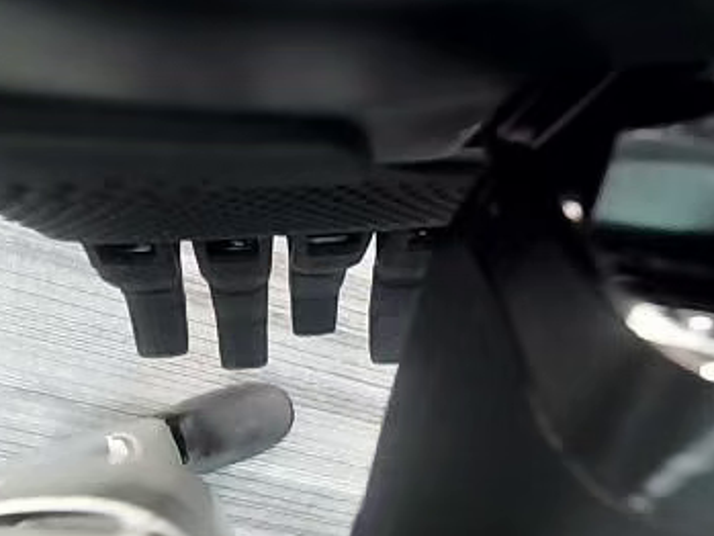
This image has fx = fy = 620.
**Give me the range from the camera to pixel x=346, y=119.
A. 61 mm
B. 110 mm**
A

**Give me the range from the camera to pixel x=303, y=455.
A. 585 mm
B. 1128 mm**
A

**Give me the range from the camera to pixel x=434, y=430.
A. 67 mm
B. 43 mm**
A

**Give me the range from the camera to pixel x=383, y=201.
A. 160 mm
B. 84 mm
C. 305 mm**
B

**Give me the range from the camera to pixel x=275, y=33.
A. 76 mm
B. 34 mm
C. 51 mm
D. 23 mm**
C

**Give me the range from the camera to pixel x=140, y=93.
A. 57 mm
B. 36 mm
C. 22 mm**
A

